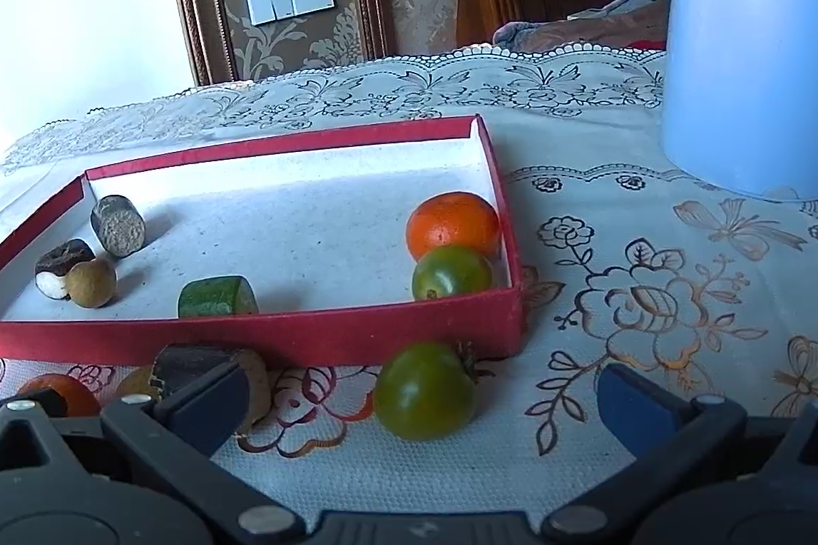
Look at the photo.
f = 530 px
[request] If the column index for the light blue electric kettle at <769, 73> were accidentally copied from the green fruit at <424, 392>, would it be too large or too small, with columns numbered left to right?
[reply] too small
[request] Suppose you list the objects from nearest to farthest relative to the camera. Is the green fruit at <424, 392> listed earlier than the light blue electric kettle at <769, 73>?
[reply] yes
[request] Suppose the light blue electric kettle at <769, 73> and the green fruit at <424, 392> swapped spots. In the image, which side of the light blue electric kettle at <769, 73> would the green fruit at <424, 392> then be on: right or left?
[reply] right
[request] Sorting objects by depth in ascending order, with depth measured from the camera, which comes last, the green fruit at <424, 392> or the light blue electric kettle at <769, 73>?
[reply] the light blue electric kettle
